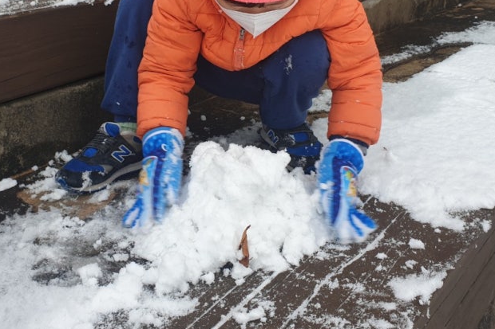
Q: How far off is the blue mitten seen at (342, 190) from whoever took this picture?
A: I'd estimate 132.5cm.
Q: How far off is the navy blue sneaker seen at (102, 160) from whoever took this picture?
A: I'd estimate 146.3cm.
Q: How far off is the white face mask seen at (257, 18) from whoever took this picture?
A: I'd estimate 136.6cm.
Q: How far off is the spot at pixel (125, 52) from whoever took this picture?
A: I'd estimate 150.5cm.
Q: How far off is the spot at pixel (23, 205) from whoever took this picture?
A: I'd estimate 139.8cm.
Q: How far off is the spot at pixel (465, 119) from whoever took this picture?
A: I'd estimate 164.9cm.
